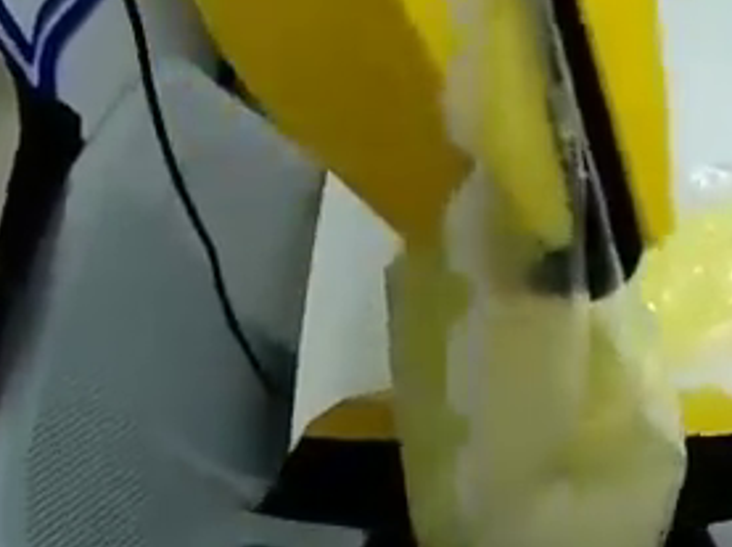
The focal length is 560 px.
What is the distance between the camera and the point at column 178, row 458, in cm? 31 centimeters
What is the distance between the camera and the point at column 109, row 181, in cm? 34 centimeters
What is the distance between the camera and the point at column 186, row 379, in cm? 34 centimeters
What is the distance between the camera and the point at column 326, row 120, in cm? 5 centimeters
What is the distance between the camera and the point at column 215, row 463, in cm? 33 centimeters
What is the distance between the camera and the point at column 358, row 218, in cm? 42 centimeters
